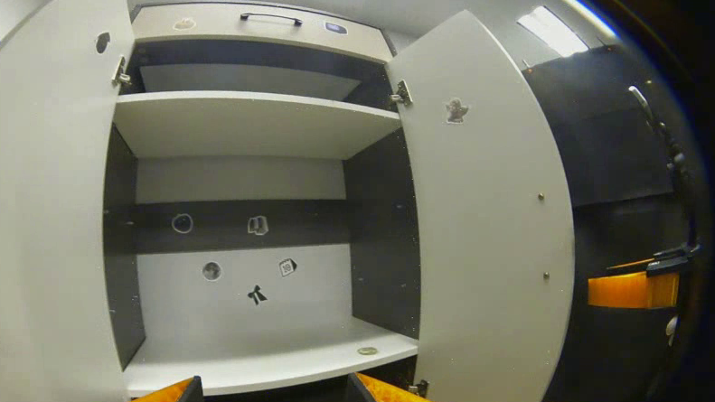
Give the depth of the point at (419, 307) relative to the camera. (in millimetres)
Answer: Around 463 mm
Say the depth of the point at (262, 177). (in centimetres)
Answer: Around 61.6 cm
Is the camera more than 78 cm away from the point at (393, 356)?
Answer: No
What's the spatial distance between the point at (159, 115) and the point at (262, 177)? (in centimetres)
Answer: Around 29.8 cm
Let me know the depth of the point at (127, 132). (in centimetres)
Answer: Around 35.7 cm
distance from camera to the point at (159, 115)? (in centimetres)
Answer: Around 34.4 cm
